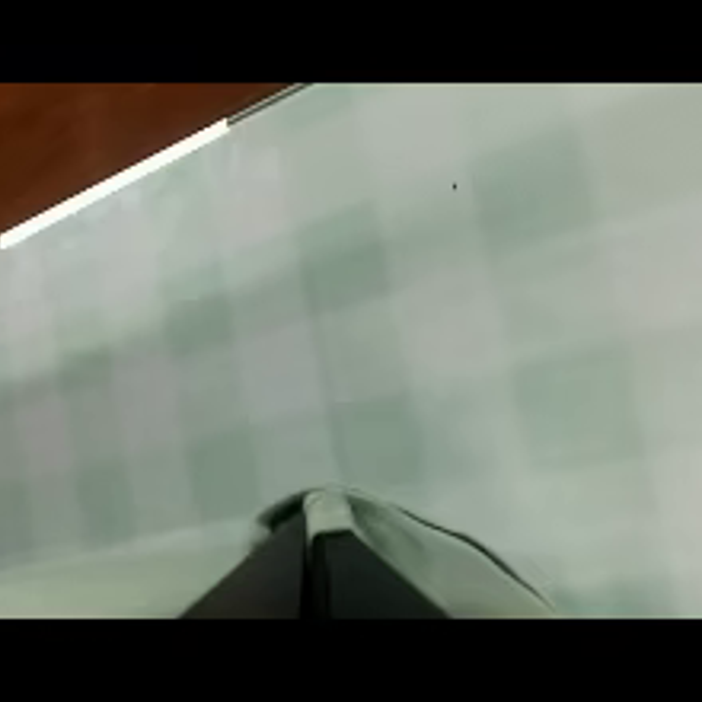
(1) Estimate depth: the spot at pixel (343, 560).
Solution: approx. 0.157 m
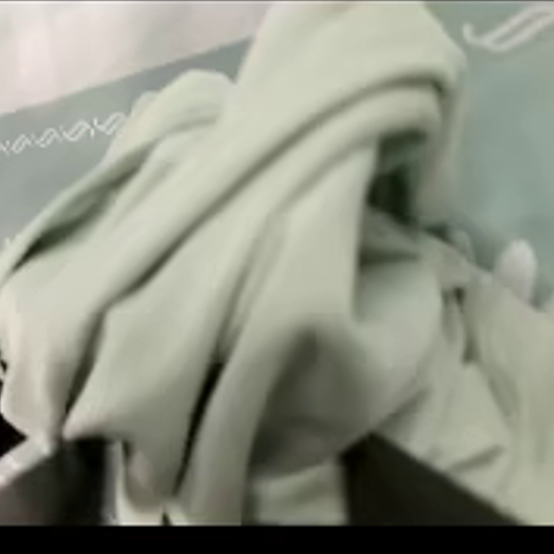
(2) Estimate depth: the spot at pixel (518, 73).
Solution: approx. 0.211 m
